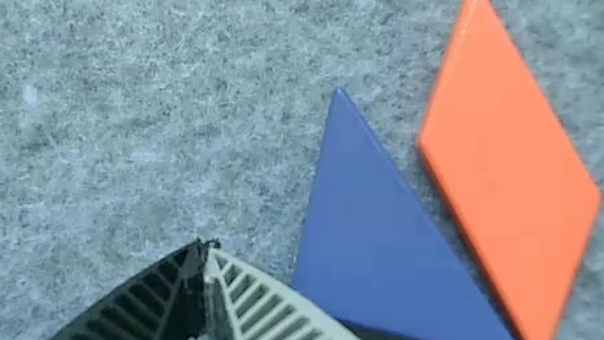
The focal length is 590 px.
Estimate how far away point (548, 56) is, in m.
0.123
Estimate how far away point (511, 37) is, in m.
0.124
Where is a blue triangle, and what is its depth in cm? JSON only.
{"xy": [378, 265], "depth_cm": 11.8}
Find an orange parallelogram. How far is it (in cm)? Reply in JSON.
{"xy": [521, 193], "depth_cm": 11.4}
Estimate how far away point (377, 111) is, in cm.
12.8
